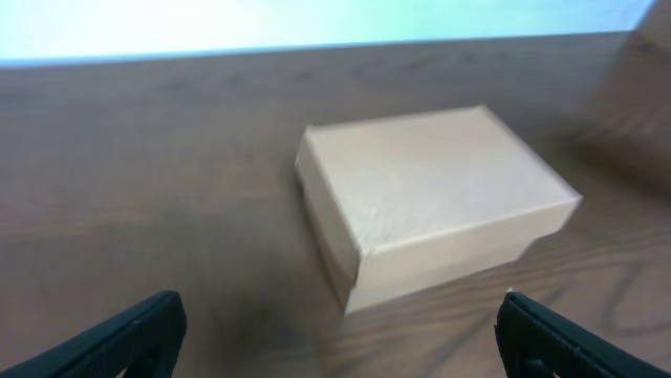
How far away does the spot at (189, 176) sit from the point where this was shot? Tell me briefly. -> 0.39 m from the camera.
How far into the scene is the spot at (78, 53), counting from the camera? Tell me briefly. -> Roughly 0.53 m.
camera to the spot at (231, 39) distance pls
Tell me briefly. -> It's about 0.59 m away.
Estimate how far from the lens the spot at (84, 120) is. Tell me briefly. -> The spot at (84, 120) sits about 0.44 m away.
Report the depth value at the spot at (392, 45). Tell me briefly. -> The spot at (392, 45) sits about 0.67 m away.
Is the gap between the camera and the spot at (651, 188) smaller than 0.34 m? Answer yes or no. -> no
Between the spot at (231, 39) and the spot at (31, 76), how far is it? Tell me briefly. -> Approximately 0.29 m.
